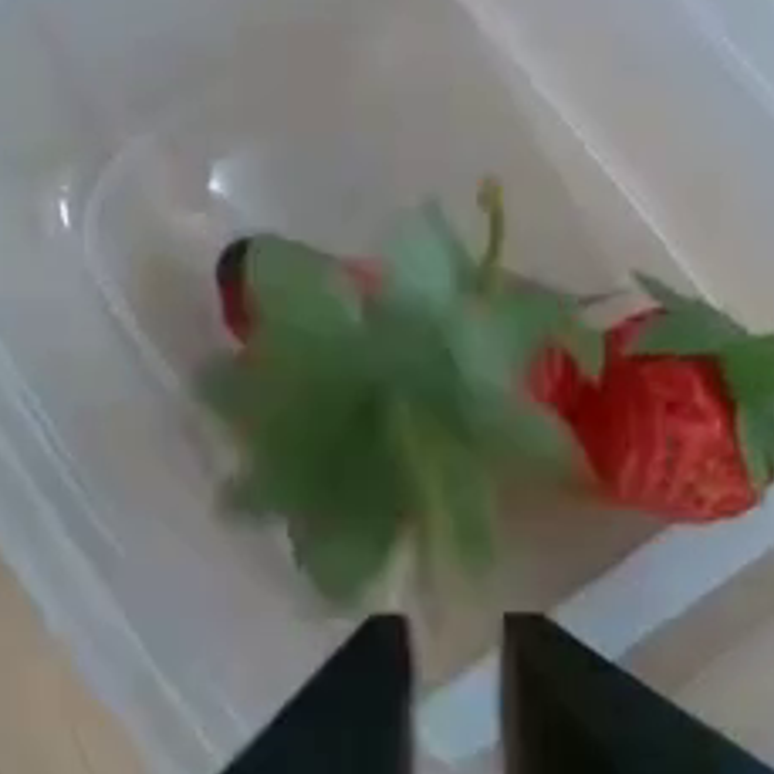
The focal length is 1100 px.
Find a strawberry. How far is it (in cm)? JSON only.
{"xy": [691, 430], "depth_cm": 15.2}
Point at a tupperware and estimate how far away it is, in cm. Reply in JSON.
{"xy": [143, 59], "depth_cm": 19.4}
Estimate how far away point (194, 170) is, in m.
0.193
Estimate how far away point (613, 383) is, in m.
0.155
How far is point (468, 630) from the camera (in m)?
0.184
